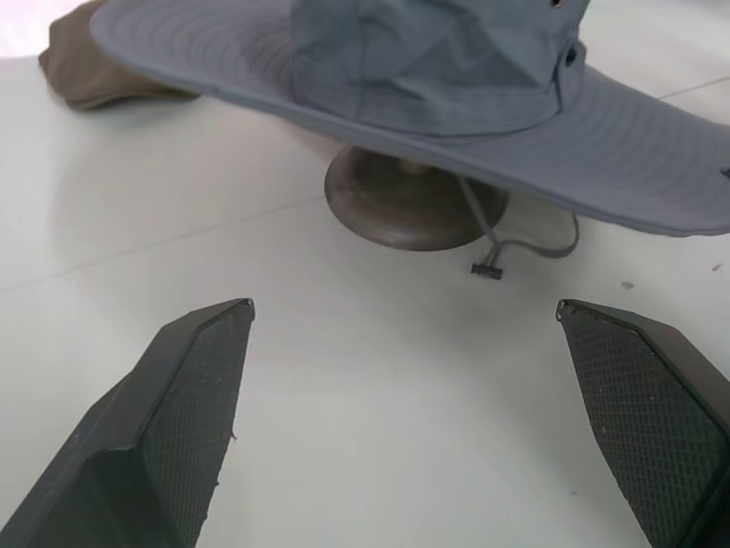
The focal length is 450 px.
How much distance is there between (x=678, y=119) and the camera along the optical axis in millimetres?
247

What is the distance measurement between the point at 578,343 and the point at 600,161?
15.2 cm

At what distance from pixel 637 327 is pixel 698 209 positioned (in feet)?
0.472

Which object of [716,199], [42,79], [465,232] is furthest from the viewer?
[42,79]

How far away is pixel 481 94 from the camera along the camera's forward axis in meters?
0.206

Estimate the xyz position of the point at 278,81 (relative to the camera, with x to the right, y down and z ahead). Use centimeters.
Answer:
(-4.1, -9.2, 21.2)

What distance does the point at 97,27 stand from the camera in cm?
18.6

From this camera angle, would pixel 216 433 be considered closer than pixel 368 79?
Yes

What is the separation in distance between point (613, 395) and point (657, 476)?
0.016m

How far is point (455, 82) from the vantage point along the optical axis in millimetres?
200

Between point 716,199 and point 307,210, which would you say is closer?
point 716,199

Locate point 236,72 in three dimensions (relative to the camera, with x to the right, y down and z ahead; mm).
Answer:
(-58, -92, 202)

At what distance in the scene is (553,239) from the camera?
29.6 cm

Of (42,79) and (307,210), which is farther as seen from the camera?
(42,79)

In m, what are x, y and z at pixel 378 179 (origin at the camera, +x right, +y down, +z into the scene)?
(0.009, -0.068, 0.319)

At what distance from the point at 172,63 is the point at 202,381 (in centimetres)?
15.9

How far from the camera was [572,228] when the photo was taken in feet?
0.988

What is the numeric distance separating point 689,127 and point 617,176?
0.262 feet

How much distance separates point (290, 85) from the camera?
0.215 metres

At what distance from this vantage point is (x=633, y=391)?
0.076 meters

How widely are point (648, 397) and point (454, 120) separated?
0.163m

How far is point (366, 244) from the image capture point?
0.992ft

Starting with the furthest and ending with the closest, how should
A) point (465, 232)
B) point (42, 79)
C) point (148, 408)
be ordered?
point (42, 79) > point (465, 232) > point (148, 408)
